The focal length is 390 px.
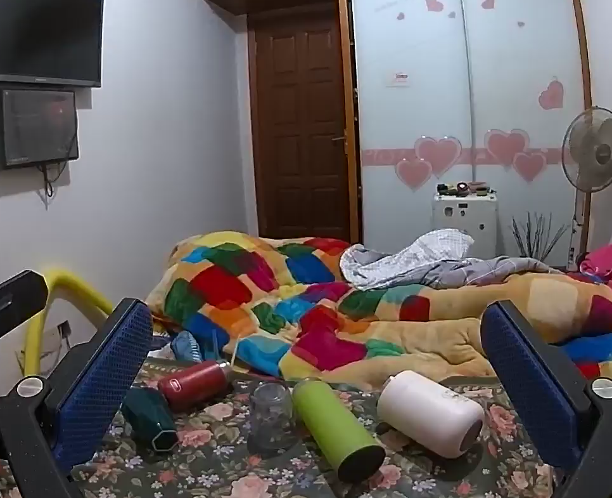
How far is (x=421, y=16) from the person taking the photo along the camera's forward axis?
78.00 inches

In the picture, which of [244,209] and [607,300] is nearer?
[607,300]

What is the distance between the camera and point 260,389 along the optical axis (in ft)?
1.713

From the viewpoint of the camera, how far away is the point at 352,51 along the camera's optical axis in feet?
7.089

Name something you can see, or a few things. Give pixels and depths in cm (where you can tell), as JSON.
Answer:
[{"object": "clear glass cup", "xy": [272, 417]}, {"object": "green cup", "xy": [336, 429], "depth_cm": 46.7}, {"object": "white cup", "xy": [430, 413], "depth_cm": 44.8}, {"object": "dark teal cup", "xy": [149, 417], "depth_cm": 49.3}, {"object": "red cup", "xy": [194, 384], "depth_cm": 59.1}]

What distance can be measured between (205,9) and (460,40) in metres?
1.785

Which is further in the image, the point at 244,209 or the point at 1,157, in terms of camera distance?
the point at 244,209

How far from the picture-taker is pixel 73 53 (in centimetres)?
126.6

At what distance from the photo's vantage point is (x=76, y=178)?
148.4 cm

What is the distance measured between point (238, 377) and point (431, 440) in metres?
0.472

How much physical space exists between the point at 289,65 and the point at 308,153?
2.387 ft

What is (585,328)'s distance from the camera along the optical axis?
72.3 cm

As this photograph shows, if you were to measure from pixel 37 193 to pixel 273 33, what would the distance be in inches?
90.90

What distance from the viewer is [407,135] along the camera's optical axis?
2.230 meters

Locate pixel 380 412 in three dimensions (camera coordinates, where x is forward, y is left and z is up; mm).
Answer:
(507, -101, -230)

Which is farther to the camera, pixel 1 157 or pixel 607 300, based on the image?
pixel 1 157

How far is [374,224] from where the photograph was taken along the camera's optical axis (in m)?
2.429

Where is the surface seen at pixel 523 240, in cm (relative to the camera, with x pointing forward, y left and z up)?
(214.3, -132.7, 1.4)
